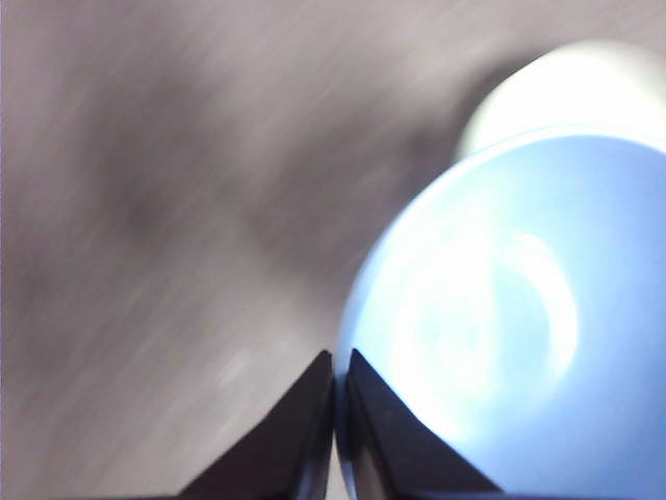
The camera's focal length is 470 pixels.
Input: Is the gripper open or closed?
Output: The gripper looks closed, or very nearly so.
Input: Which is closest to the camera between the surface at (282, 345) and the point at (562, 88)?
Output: The surface at (282, 345).
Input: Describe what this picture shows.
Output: A blue bowl fills much of the right side, with black gripper fingers at its rim along the bottom edge. Behind it is a rounded, cream-coloured object, partly hidden. The surface around them is a blurry greyish brown with pale streaks.
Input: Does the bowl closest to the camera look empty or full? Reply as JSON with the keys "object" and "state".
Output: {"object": "bowl", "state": "empty"}
